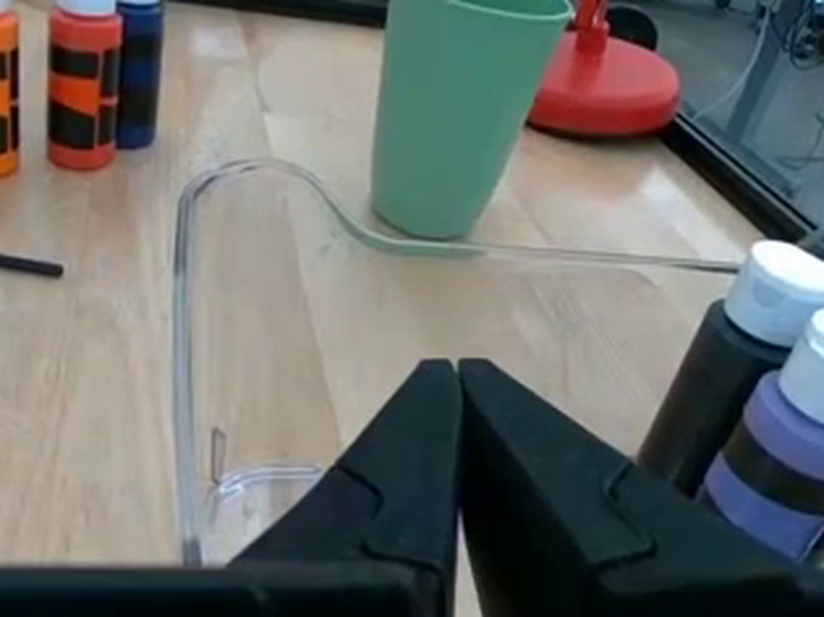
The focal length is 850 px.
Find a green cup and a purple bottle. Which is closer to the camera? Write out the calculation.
Green cup: at (466, 43), depth ≈ 37.0 cm
Purple bottle: at (804, 443), depth ≈ 22.0 cm
Depths: 22.0 < 37.0
Closer: purple bottle
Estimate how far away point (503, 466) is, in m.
0.080
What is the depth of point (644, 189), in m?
0.540
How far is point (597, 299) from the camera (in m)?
0.415
